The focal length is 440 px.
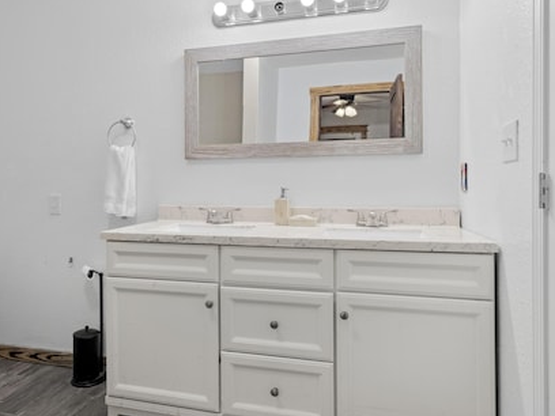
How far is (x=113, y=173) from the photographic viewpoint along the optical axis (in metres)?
2.34

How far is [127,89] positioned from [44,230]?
0.99 metres

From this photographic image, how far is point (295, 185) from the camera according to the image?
2258 mm

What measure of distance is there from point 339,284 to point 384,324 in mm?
204

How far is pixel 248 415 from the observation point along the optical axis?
1723 mm

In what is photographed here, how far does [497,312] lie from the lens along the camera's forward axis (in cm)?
158

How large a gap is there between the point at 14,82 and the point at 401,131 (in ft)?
7.46

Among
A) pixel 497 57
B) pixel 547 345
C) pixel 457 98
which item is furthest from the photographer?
pixel 457 98

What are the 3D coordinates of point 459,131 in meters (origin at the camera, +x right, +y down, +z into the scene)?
(0.83, -0.35, 2.09)

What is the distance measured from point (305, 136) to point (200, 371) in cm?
119

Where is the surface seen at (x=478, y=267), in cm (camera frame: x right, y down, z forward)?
(67, 20, 155)

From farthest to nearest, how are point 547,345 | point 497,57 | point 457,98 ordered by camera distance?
1. point 457,98
2. point 497,57
3. point 547,345

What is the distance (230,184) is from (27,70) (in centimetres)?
147

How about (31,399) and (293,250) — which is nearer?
(293,250)

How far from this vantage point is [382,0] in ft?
6.98

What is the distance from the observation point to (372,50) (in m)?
2.15

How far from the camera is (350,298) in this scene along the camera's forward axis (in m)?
1.63

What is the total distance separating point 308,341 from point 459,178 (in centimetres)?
105

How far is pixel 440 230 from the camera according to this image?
1.99m

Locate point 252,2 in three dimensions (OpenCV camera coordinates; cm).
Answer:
(-13, -104, 221)

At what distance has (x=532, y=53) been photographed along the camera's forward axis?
3.95 feet

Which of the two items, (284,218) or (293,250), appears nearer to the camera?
(293,250)

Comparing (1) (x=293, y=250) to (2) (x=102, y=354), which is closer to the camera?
(1) (x=293, y=250)
